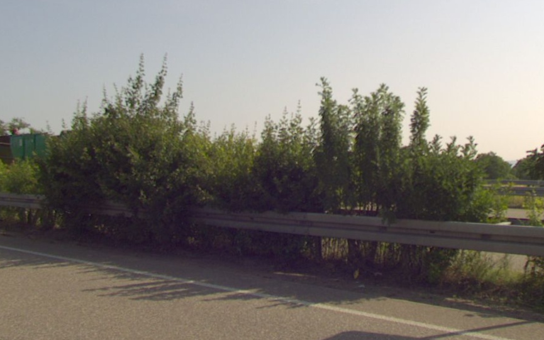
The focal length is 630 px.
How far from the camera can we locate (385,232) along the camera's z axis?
301 inches

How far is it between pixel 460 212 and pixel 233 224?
361cm

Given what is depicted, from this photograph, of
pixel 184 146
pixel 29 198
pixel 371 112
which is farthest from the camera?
pixel 29 198

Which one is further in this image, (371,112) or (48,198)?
(48,198)

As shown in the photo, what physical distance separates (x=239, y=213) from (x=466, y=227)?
3.57 meters

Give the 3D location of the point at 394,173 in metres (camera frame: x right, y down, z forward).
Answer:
(1.51, 0.04, 7.75)

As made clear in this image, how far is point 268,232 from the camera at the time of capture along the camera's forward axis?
9.07 m

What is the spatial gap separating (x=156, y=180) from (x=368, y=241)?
3.69m

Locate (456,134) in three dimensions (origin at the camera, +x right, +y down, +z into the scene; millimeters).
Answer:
(2181, -407, 7339)

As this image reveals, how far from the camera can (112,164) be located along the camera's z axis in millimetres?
11609

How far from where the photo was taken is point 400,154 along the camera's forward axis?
7.57 m

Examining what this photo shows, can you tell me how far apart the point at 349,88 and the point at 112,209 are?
5.73 metres

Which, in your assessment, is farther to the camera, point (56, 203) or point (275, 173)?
point (56, 203)

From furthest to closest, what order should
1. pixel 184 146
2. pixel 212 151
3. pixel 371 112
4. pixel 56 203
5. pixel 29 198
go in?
1. pixel 29 198
2. pixel 56 203
3. pixel 184 146
4. pixel 212 151
5. pixel 371 112

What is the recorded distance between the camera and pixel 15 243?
38.4ft

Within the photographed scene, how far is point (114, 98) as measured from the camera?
11.5m

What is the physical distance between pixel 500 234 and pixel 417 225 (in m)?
0.96

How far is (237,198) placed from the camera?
973 cm

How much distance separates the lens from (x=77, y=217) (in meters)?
12.1

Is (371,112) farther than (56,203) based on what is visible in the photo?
No

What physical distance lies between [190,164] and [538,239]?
5.36 m

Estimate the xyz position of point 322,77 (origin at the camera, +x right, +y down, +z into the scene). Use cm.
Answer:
(68, -120, 832)

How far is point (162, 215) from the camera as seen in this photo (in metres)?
10.2
